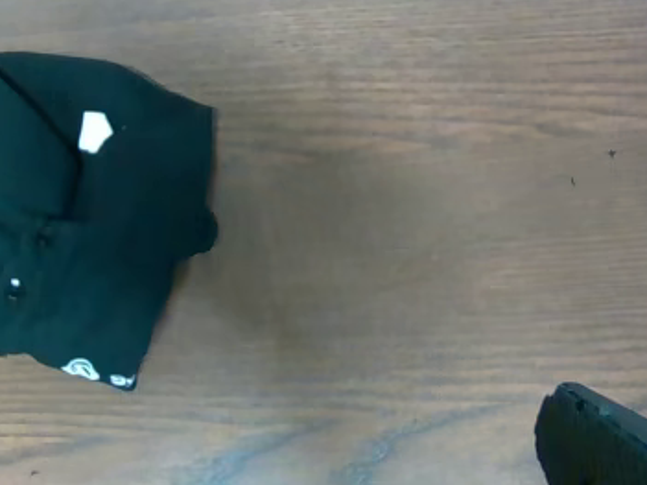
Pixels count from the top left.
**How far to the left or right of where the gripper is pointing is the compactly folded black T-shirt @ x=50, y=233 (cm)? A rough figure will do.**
13 centimetres to the left.

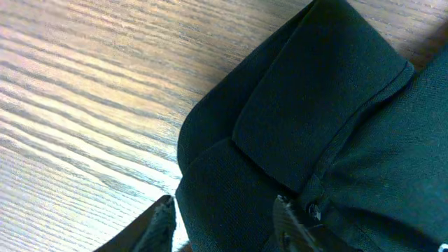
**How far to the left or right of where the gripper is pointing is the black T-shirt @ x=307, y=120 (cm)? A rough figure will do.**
5 centimetres to the right.

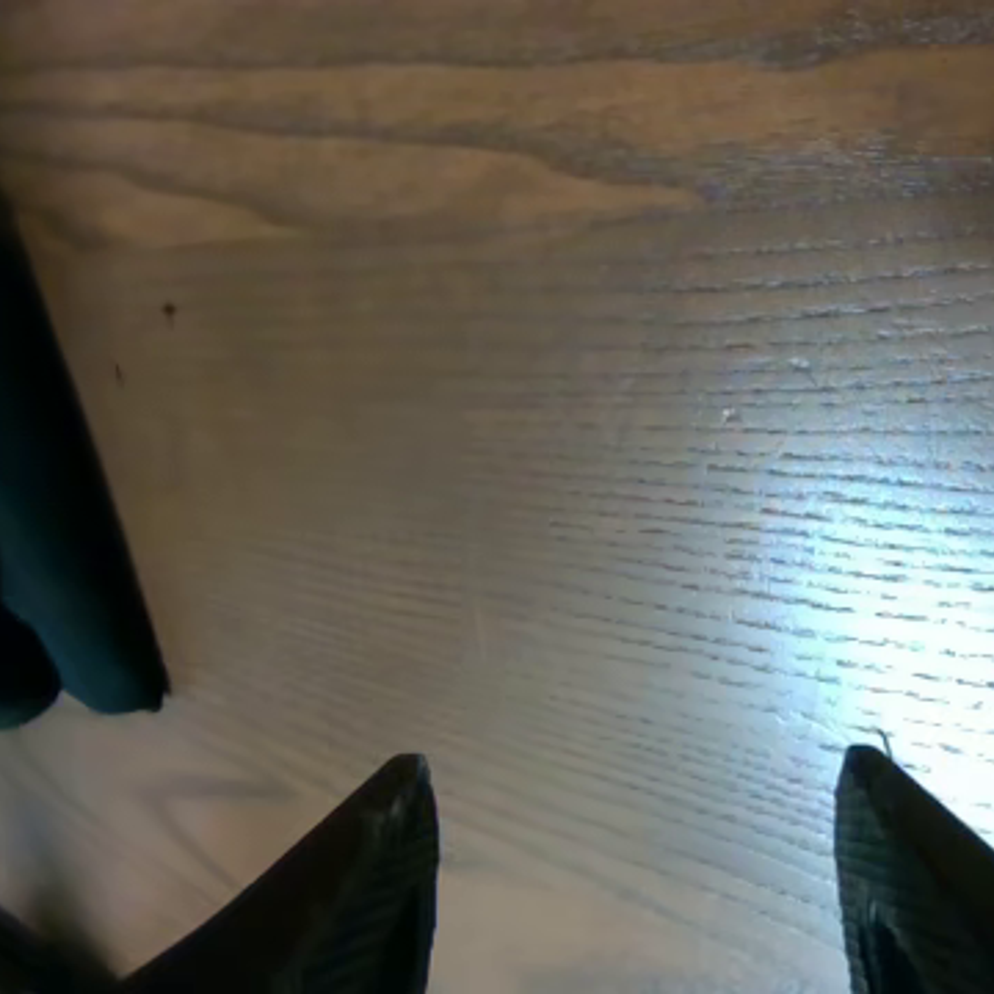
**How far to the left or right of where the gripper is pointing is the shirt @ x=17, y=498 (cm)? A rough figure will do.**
19 centimetres to the left.

